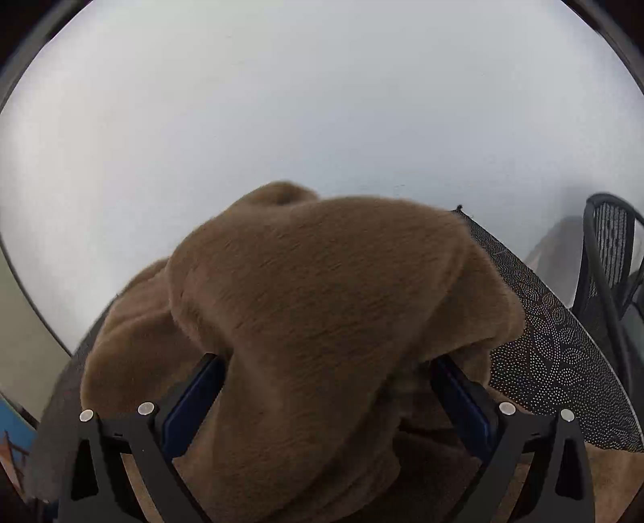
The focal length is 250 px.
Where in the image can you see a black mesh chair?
[612, 250]

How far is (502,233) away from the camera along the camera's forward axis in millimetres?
455

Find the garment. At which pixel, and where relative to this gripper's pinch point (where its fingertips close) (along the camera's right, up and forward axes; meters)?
(322, 302), offset (-0.001, 0.029, -0.052)

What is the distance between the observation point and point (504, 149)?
1.129 feet

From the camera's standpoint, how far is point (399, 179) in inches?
15.62

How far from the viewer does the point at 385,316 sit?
0.252ft

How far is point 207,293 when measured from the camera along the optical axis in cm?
9.1

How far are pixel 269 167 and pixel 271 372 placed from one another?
0.379 meters

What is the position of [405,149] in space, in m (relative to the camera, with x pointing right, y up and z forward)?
(0.141, 0.218, 0.363)

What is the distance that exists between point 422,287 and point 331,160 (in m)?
0.358

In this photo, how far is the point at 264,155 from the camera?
36.7 centimetres

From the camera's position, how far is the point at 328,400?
74mm

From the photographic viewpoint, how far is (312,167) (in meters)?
0.384

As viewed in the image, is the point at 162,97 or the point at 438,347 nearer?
the point at 438,347

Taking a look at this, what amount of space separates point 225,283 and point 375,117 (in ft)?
1.235

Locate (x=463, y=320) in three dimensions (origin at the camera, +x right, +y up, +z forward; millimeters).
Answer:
(55, -16, 84)

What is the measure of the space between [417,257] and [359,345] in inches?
1.40

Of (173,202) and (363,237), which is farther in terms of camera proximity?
(173,202)

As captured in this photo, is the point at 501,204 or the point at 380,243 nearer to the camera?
the point at 380,243
